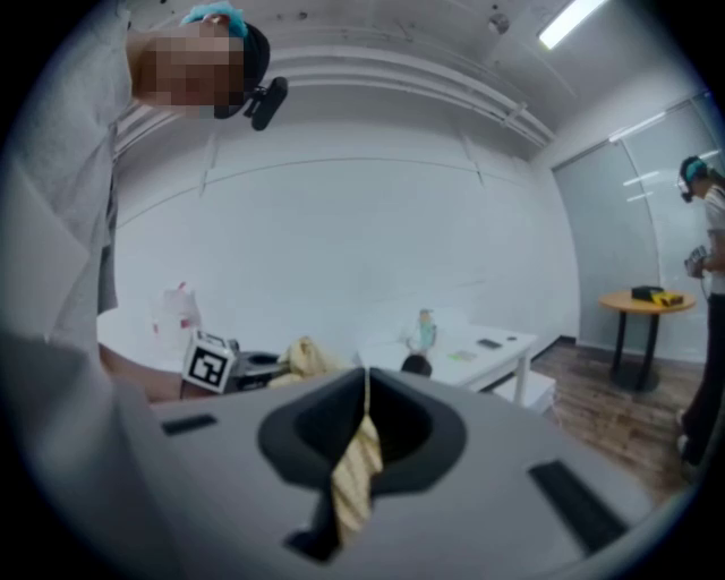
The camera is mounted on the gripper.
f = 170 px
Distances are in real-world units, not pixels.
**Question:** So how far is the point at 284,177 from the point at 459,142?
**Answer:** roughly 1.787 meters

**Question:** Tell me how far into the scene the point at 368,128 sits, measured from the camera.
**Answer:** It's 1.200 meters away.

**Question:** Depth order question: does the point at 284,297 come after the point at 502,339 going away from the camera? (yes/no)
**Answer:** Yes

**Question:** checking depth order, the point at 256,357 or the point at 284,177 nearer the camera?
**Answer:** Closer: the point at 256,357

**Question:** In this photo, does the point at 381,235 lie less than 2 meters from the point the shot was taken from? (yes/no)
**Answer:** Yes

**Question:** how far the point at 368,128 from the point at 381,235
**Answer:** About 1.056 meters, straight-line.

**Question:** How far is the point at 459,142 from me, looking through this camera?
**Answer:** I'd say 1.366 meters.

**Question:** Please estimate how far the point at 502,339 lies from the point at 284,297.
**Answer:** roughly 1.327 meters

